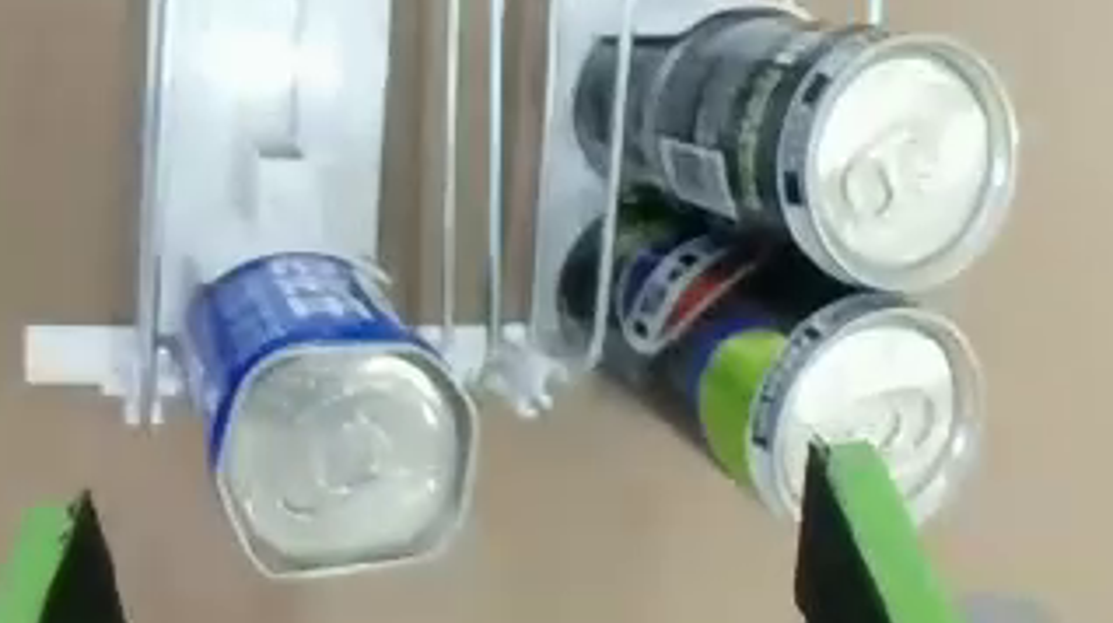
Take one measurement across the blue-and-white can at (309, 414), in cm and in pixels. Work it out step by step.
True size ~ 4.7 cm
Edge pixels: (209, 441), (450, 378)
Size in the image = sqrt((450 - 209)**2 + (441 - 378)**2) = 249 px
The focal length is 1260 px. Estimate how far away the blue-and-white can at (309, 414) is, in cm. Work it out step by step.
Distance = focal length * true size / size in the image = 1260 * 4.7 / 249 = 23.8 cm
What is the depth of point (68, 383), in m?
0.360
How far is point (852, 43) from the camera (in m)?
0.252
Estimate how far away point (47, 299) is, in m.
0.356
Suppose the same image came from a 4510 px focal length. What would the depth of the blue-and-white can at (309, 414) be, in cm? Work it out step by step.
Distance = focal length * true size / size in the image = 4510 * 4.7 / 249 = 85.1 cm
